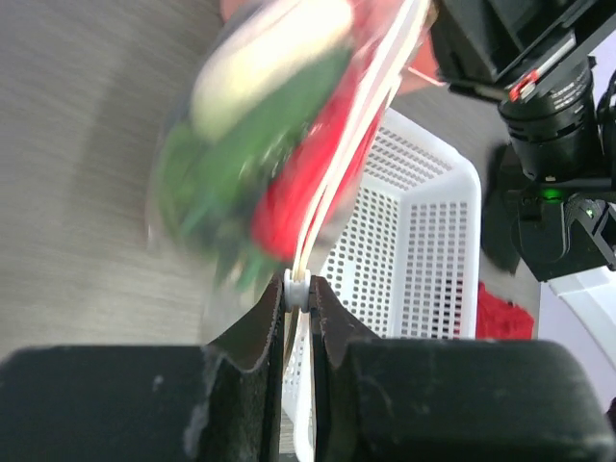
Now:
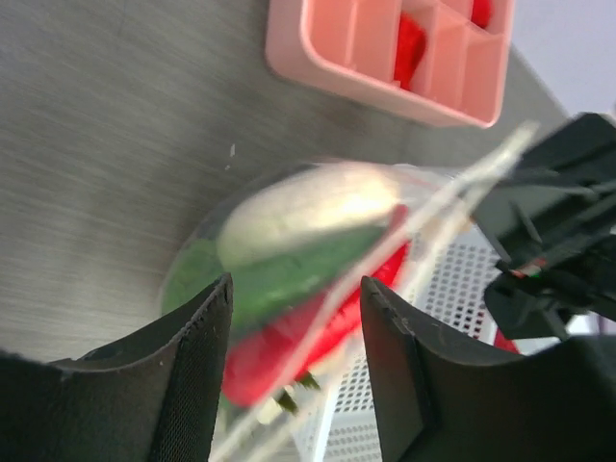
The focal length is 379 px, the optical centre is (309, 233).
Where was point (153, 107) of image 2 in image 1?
[112, 49]
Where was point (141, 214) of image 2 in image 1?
[102, 150]
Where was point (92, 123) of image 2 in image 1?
[49, 56]
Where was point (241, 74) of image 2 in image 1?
[198, 30]
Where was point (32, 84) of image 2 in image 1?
out of view
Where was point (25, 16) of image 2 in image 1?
out of view
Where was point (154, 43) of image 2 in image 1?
out of view
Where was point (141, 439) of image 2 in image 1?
on the gripper
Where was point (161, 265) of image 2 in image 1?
[124, 204]
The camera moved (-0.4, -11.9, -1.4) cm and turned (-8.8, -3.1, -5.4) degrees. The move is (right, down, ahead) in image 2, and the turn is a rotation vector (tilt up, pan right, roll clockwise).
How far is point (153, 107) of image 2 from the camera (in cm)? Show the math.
Match in image 1: (112, 49)
Lens distortion: small
Corrected for the turn = (112, 49) rotated by (8.8, 3.1, 5.4) degrees = (142, -42)
Shift in y = -42 − 107 = -149 px
Pixels from centre = -42 − 233 = -275 px
Depth = (focal length × move down − pixels from centre × move ahead) / shift = (379 × (-11.9) − (-275) × (-1.4)) / (-149) = (-4510.1 − 385) / (-149) = -4895.1 / (-149) = 32.9 cm
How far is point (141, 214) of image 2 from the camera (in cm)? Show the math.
Match in image 1: (102, 150)
Lens distortion: small
Corrected for the turn = (102, 150) rotated by (8.8, 3.1, 5.4) degrees = (130, 71)
Shift in y = 71 − 214 = -143 px
Pixels from centre = 71 − 233 = -162 px
Depth = (focal length × move down − pixels from centre × move ahead) / shift = (379 × (-11.9) − (-162) × (-1.4)) / (-143) = (-4510.1 − 226.8) / (-143) = -4736.9 / (-143) = 33.1 cm
